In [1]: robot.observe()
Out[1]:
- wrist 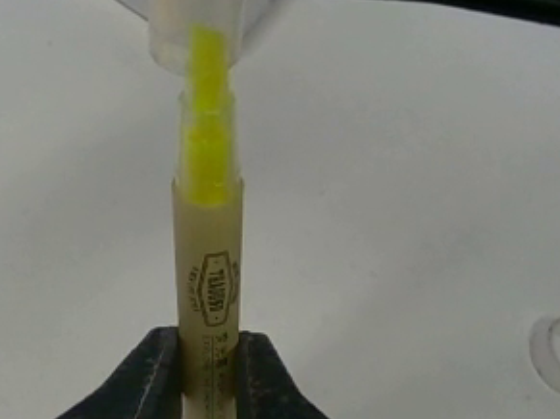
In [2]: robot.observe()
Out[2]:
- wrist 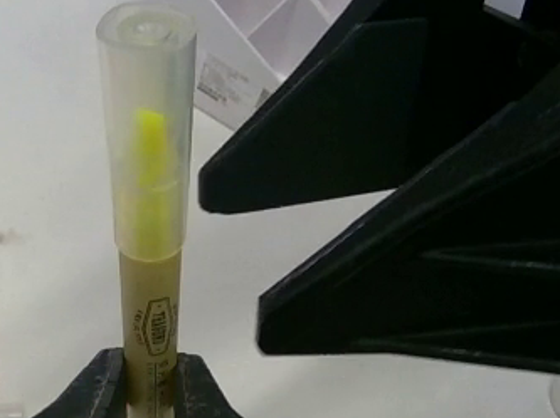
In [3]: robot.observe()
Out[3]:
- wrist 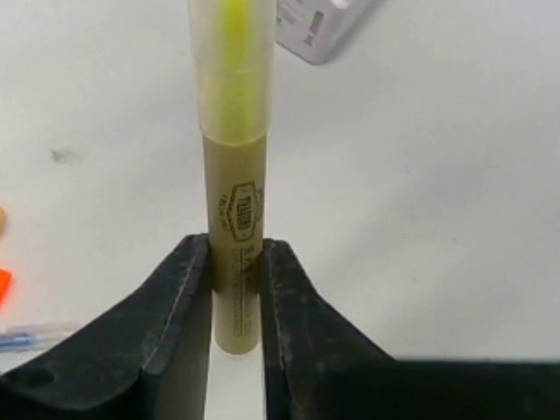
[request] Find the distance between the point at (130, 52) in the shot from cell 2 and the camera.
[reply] 0.079 meters
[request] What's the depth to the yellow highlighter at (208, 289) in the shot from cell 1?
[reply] 0.120 meters
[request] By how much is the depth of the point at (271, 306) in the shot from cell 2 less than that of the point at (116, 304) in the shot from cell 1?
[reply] 0.302 meters
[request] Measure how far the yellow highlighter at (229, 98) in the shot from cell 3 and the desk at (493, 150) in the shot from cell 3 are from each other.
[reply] 0.526 meters
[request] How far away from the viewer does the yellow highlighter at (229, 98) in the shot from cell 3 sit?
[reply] 0.098 meters
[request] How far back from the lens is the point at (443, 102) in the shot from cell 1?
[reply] 0.624 meters
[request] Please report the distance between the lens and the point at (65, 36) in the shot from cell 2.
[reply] 0.594 meters
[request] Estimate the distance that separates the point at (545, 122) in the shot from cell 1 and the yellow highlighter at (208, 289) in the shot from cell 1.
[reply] 0.594 meters
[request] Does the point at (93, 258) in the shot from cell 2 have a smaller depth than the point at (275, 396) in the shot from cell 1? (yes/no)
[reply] No
